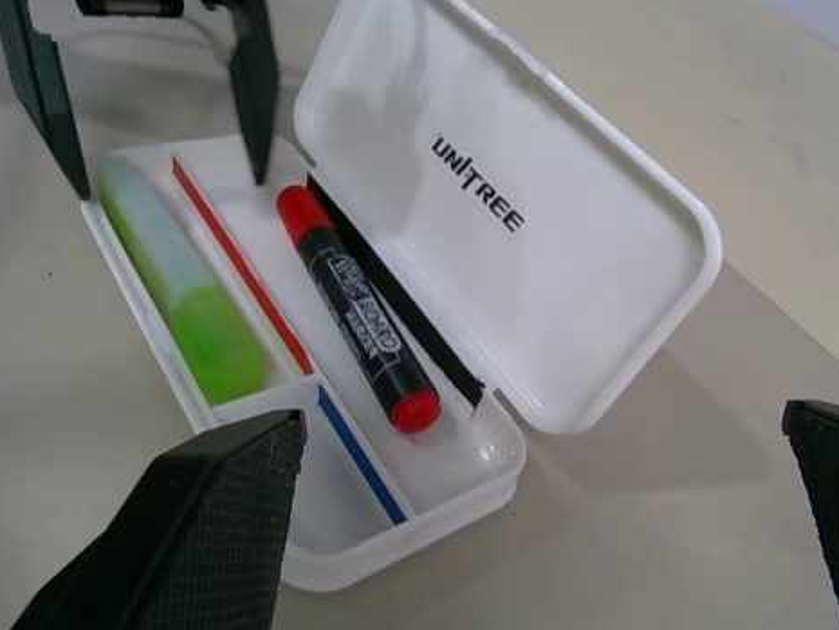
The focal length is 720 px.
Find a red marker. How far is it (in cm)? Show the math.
Pixel: (406, 396)
Endpoints: (336, 320), (375, 296)
Apparent span = sqrt((375 - 336)^2 + (320 - 296)^2) = 46 px
True span: about 1.6 cm
Depth = focal length * true span / apparent span = 720 * 1.6 / 46 = 25.0 cm
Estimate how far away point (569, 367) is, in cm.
23.6
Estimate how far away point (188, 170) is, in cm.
29.6
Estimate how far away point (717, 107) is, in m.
0.483
